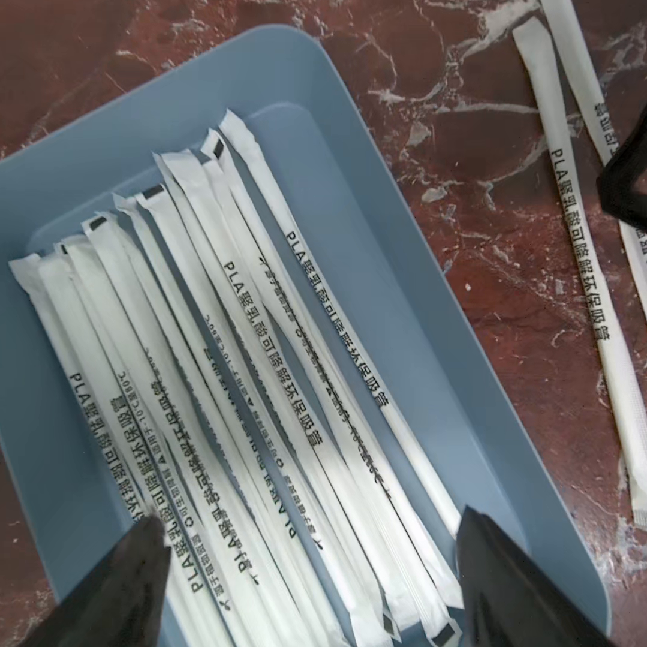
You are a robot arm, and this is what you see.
Seen from the camera, the shallow blue-grey plastic storage box at (x=86, y=152) lies at a depth of 187 mm.
The gripper-frame vertical offset from the gripper line to the shallow blue-grey plastic storage box at (x=86, y=152) comes out to 62 mm up.
Measured left/right from the fingertips, the shallow blue-grey plastic storage box at (x=86, y=152) sits 105 mm to the left.
